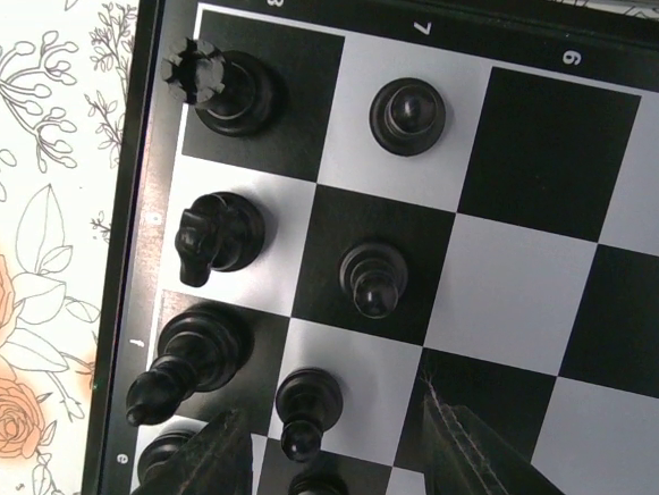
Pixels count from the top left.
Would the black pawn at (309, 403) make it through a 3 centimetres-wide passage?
yep
